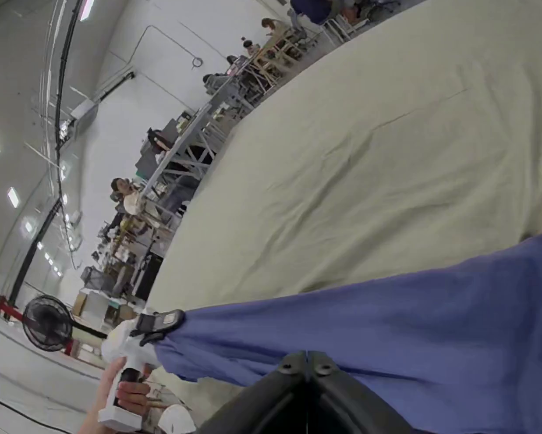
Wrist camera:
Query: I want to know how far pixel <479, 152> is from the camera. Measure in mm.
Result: 239 mm from the camera.
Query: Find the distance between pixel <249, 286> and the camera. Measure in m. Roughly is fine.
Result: Roughly 0.47 m.
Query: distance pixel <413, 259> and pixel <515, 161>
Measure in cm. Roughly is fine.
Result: The distance is about 18 cm.
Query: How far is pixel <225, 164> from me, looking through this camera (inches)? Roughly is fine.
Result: Estimated at 47 in.
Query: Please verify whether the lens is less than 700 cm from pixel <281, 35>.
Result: Yes
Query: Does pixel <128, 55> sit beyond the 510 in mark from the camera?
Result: No
